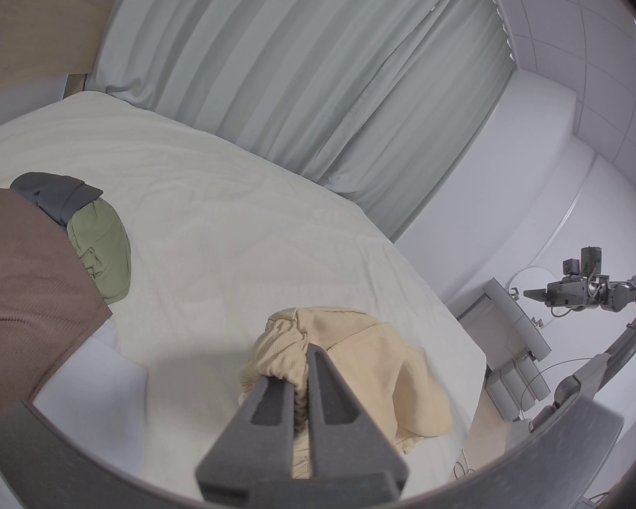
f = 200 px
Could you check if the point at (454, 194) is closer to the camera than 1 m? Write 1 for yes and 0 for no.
0
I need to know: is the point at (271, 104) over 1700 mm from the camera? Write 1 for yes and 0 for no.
0
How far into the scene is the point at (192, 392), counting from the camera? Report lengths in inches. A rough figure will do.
roughly 6 in
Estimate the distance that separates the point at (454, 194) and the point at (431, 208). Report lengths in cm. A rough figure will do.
roughly 28 cm
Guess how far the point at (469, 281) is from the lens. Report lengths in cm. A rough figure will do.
roughly 213 cm
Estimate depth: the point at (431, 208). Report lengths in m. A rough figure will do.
roughly 1.98 m
